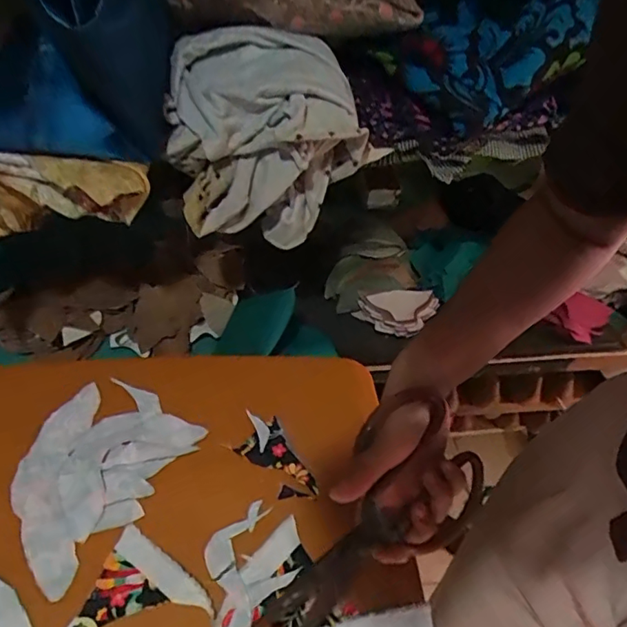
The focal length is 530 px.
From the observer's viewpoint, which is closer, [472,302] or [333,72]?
[472,302]

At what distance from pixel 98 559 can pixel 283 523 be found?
14.6cm

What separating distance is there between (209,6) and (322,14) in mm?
109

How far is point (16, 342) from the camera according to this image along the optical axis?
2.204 feet

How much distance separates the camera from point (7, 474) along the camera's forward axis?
20.10 inches

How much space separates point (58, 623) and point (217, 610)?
115mm

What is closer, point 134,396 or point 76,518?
point 76,518

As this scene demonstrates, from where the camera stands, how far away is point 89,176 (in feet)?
1.594

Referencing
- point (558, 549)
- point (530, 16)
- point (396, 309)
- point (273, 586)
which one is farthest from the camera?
point (396, 309)

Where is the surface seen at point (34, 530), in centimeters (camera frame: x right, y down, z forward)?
(-22.0, 17.1, 41.9)

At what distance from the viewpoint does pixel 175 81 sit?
50.4cm

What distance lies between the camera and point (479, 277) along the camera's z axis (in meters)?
0.413

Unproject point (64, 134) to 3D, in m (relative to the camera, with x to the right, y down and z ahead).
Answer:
(-0.231, -0.166, 0.491)

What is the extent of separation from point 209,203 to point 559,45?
1.199 feet

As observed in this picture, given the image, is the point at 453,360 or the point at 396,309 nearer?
the point at 453,360

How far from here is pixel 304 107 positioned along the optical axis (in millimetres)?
479

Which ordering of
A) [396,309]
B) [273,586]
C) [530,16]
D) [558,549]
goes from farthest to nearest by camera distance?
[396,309] > [530,16] > [558,549] > [273,586]

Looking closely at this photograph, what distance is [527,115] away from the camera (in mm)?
542

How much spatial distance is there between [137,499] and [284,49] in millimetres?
426

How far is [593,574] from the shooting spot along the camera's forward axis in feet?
1.373

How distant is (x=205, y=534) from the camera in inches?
16.71

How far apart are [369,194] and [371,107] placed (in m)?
0.343

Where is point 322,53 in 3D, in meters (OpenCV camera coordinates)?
(0.009, -0.253, 0.515)
